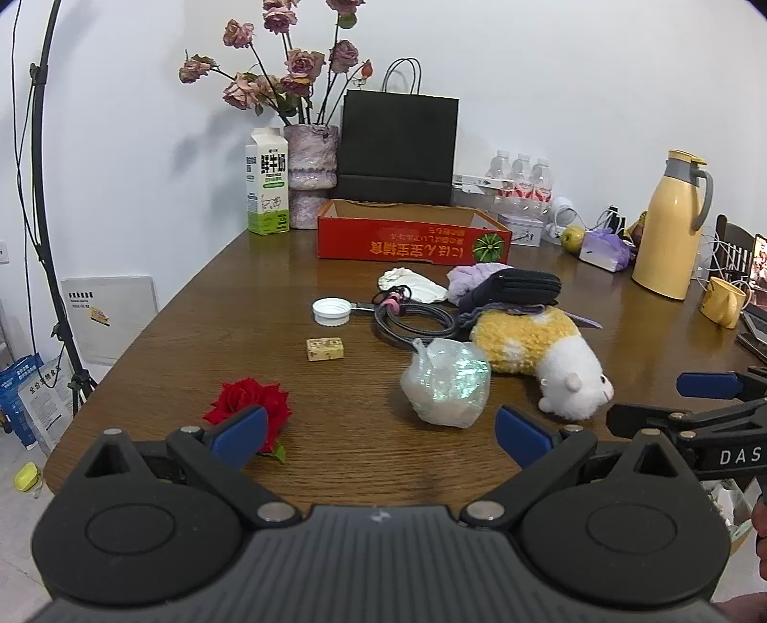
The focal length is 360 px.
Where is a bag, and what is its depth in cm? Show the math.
Location: (445, 383)
Edge pixels: (401, 376), (490, 388)
Span in pixels = √((490 - 401)² + (388 - 376)²) = 90 px
Actual span ≈ 6.0 cm
Distance from the camera = focal length × actual span / span in pixels = 360 × 6.0 / 90 = 24.0 cm
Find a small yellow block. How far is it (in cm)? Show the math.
Location: (325, 348)
Edge pixels: (306, 350), (344, 348)
Span in pixels = √((344 - 306)² + (350 - 348)²) = 38 px
Actual span ≈ 3.4 cm
Distance from the camera = focal length × actual span / span in pixels = 360 × 3.4 / 38 = 32.2 cm
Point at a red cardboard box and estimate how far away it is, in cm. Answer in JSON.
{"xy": [412, 239], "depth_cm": 56.5}
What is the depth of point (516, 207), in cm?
84.9
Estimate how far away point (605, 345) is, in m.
0.37
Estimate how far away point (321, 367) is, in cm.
30.5
